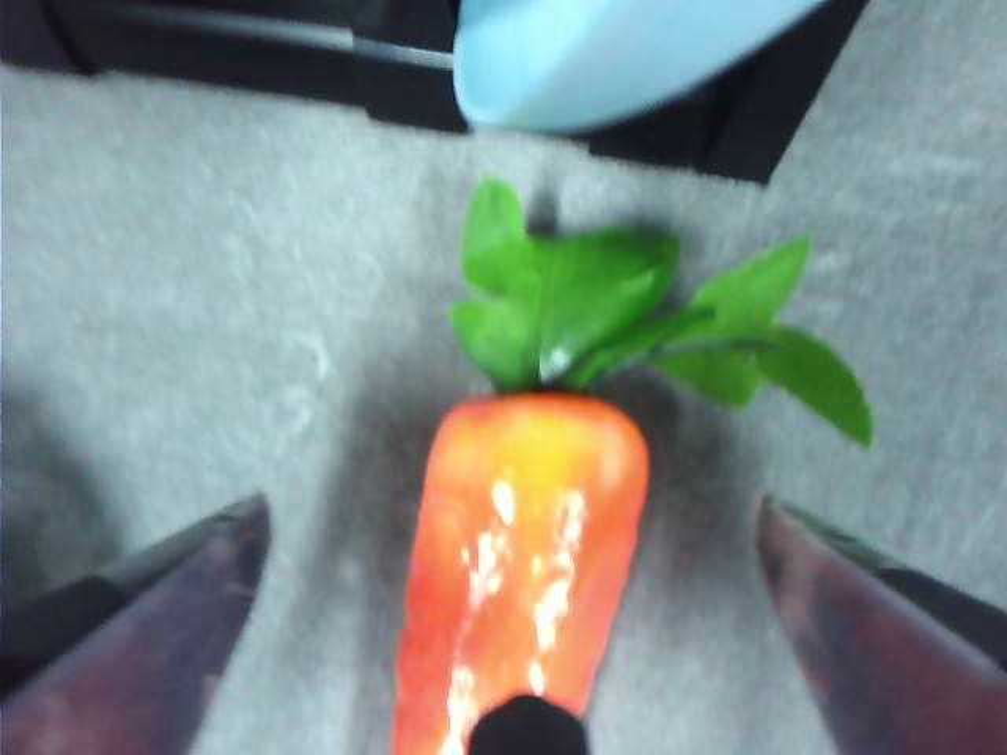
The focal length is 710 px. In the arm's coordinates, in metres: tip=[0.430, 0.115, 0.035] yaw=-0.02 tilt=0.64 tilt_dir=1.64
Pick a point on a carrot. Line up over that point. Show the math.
Carrot: at (537, 467)
Where the gripper would land: (515, 512)
Error right in the image ≈ 0.005 m
Error up in the image ≈ 0.006 m
Image right, in the arm's axes = (cos(yaw), sin(yaw)) = (cos(-0.02), sin(-0.02)) = (1.000, -0.020)
Image up, in the arm's axes = (-sin(yaw), cos(yaw)) = (0.020, 1.000)
Move = error right · image right + error up · image up = 0.005 · (1.000, -0.020) + 0.006 · (0.020, 1.000) = (0.005, 0.006) m
Target = tip + move = (0.430, 0.115) + (0.005, 0.006) = (0.435, 0.121) m
Length of the move = √(0.005² + 0.006²) = 0.008 m
Already lined up (within 0.02 m)? 0.008 < 0.02, so yes
